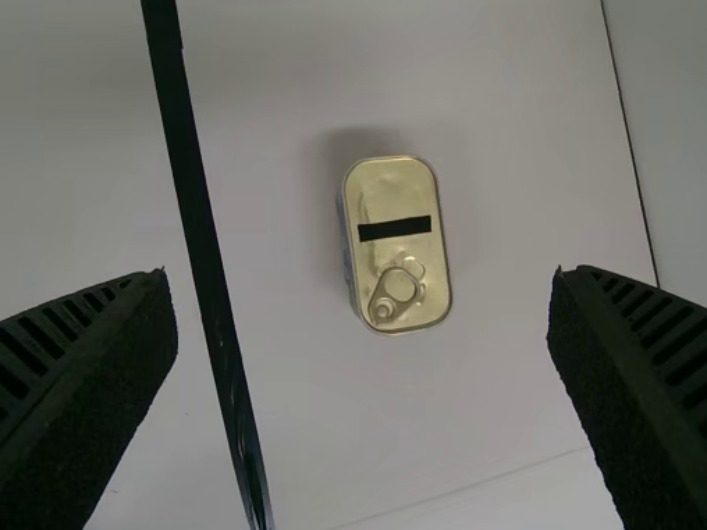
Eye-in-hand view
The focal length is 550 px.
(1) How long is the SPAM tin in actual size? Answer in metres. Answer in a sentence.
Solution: In the real world, the longest dimension of the SPAM tin is about 0.101 m.
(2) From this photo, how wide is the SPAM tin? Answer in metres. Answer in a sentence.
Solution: Edge to edge, the SPAM tin spans 0.058 m.
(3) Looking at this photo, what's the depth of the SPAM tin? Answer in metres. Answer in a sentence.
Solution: Measured from the camera, the SPAM tin is 0.316 m away.
